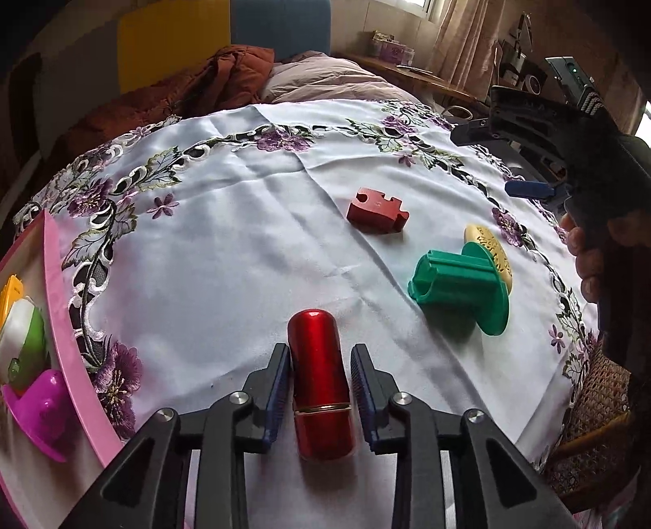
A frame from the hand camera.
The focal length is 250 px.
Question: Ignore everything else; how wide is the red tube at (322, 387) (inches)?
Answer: 1.0 in

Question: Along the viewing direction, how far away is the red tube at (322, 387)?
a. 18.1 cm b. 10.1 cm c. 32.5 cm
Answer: b. 10.1 cm

